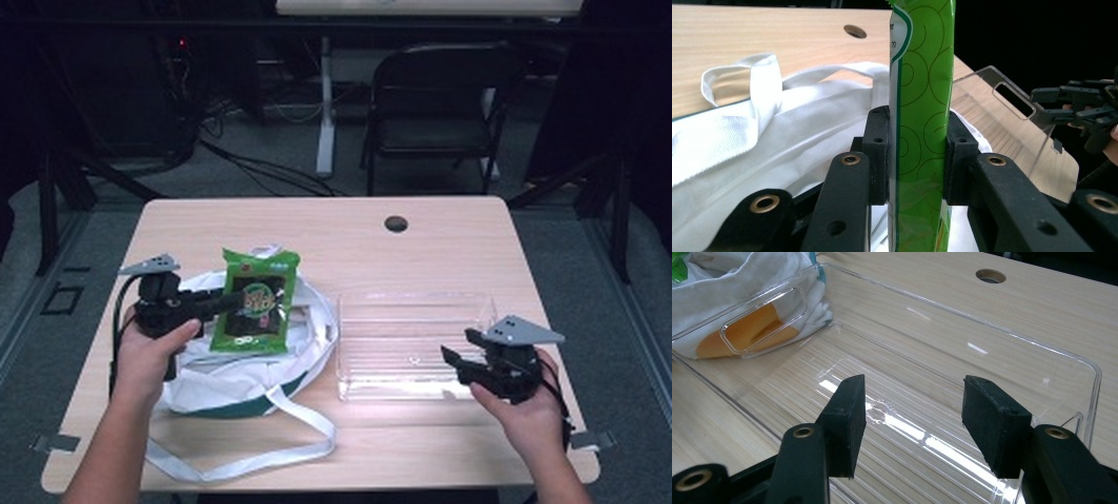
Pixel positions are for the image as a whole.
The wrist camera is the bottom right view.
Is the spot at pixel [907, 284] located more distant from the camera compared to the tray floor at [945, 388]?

Yes

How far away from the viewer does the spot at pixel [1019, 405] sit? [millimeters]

75 millimeters

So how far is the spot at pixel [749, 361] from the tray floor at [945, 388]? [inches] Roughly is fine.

8 inches

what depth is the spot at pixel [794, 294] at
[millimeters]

236 millimeters

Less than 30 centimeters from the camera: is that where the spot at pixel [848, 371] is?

Yes

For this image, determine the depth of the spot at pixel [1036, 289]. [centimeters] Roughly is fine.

35 centimeters

